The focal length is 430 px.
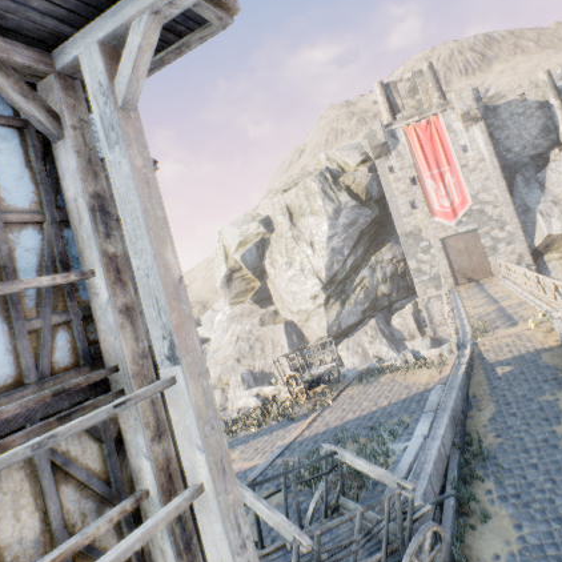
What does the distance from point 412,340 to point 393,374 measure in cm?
1929

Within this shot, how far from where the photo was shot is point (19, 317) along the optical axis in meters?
3.68

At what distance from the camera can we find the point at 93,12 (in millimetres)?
3594

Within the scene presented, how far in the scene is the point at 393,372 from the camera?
52.1 feet

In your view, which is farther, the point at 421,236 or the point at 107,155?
the point at 421,236

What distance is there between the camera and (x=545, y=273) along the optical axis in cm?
3043

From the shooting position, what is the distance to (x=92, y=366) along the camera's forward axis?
4.07m

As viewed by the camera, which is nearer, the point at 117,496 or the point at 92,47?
the point at 92,47

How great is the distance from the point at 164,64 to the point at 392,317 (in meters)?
33.2

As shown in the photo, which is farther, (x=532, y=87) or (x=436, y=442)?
(x=532, y=87)

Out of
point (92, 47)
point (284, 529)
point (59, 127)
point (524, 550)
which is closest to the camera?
point (92, 47)

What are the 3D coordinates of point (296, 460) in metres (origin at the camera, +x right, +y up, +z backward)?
(0.48, -4.35, -11.32)

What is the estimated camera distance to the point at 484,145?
3050 cm

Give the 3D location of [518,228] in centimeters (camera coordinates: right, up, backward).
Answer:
(1824, 404, -3033)

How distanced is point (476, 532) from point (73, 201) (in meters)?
9.16

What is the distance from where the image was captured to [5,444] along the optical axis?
10.6 feet

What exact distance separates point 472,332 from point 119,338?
15453 mm

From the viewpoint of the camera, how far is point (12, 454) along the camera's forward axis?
8.73 feet

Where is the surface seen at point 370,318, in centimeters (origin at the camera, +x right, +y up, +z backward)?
(770, -299, -3564)

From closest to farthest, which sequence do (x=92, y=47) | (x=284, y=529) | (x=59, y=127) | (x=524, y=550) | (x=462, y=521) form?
(x=92, y=47) < (x=59, y=127) < (x=284, y=529) < (x=524, y=550) < (x=462, y=521)

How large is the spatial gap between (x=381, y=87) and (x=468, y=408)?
33565 mm

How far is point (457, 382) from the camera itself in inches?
486

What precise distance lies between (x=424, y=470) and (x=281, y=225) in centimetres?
3266
